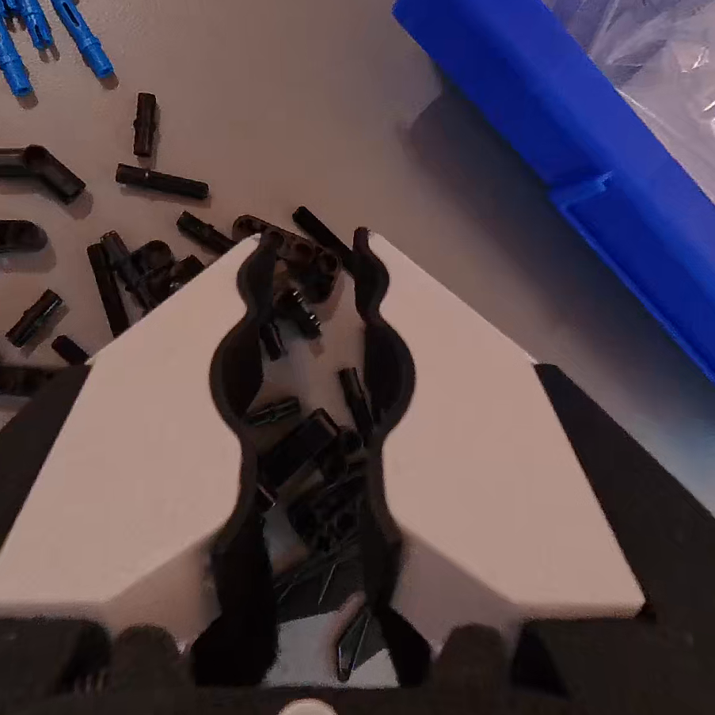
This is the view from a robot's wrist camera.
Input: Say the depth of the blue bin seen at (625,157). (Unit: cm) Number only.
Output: 14
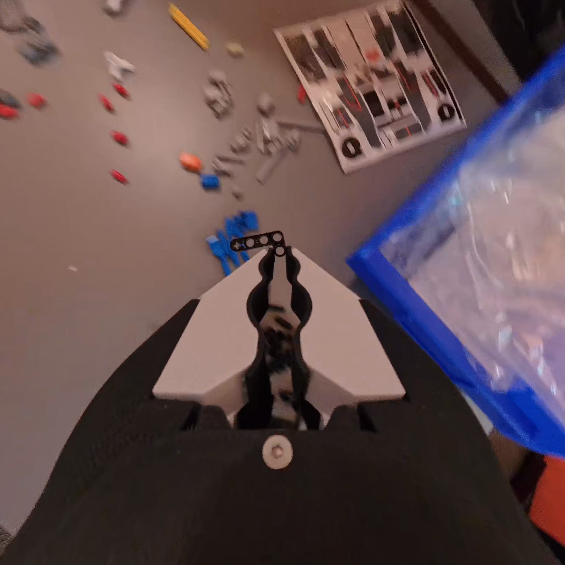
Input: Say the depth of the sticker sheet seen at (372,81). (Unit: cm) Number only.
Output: 26
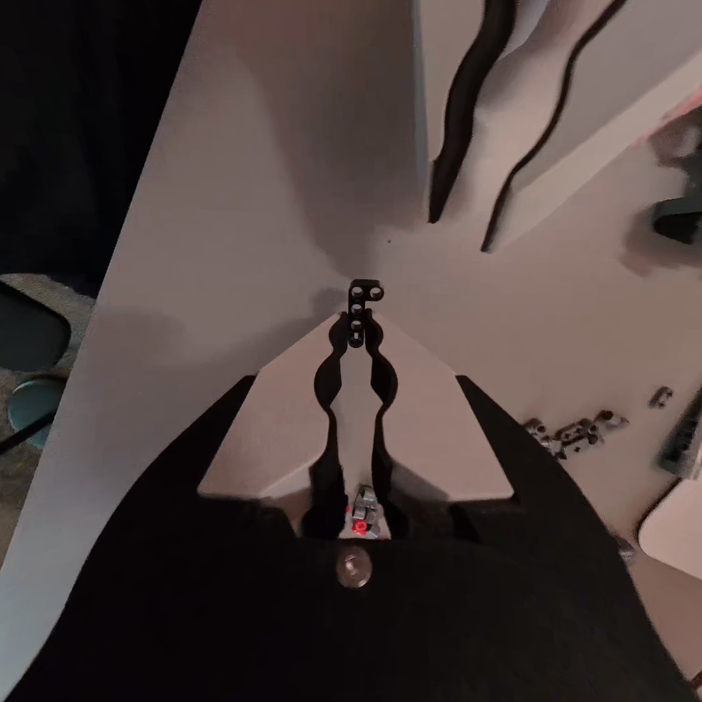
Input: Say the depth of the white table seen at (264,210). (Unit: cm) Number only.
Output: 16
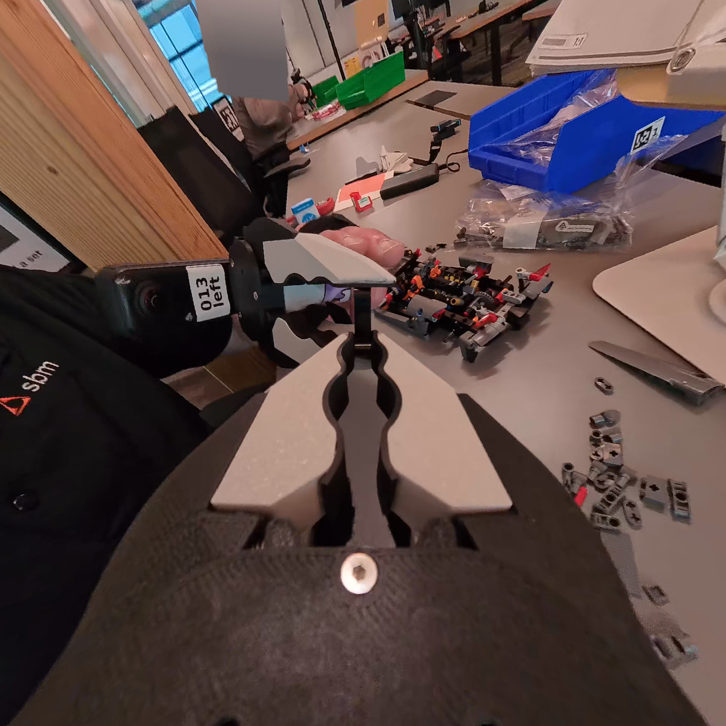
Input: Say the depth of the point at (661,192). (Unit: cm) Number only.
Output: 38
